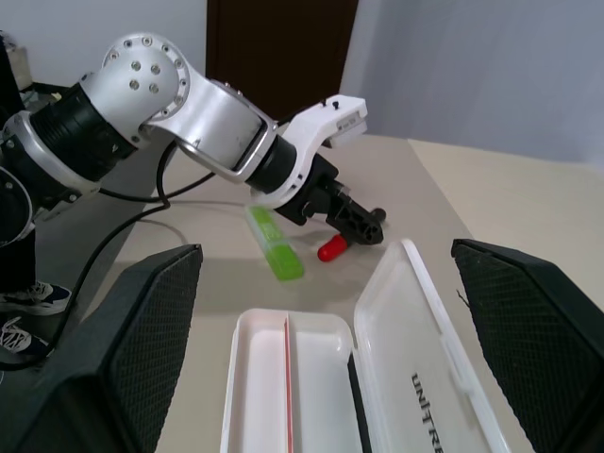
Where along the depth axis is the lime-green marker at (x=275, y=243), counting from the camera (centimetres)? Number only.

39

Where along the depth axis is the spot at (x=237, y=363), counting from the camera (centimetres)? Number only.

27

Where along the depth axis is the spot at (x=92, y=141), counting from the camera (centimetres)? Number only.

24

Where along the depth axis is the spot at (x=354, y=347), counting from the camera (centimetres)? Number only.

30

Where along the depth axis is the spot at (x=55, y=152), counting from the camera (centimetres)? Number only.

24

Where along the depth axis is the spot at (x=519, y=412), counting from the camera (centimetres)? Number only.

7

